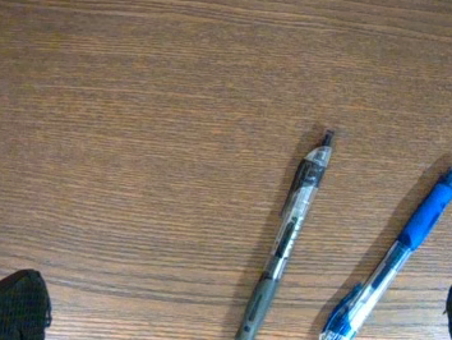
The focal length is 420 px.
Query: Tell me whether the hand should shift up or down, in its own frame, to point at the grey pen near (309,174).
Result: down
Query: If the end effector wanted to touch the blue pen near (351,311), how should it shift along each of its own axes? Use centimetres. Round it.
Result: 5 centimetres to the right; 11 centimetres down; 10 centimetres forward
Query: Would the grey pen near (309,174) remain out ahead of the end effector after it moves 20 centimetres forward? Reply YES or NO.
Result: NO
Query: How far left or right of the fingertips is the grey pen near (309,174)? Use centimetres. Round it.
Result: 3 centimetres to the right
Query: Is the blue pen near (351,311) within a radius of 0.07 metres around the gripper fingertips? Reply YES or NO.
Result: NO
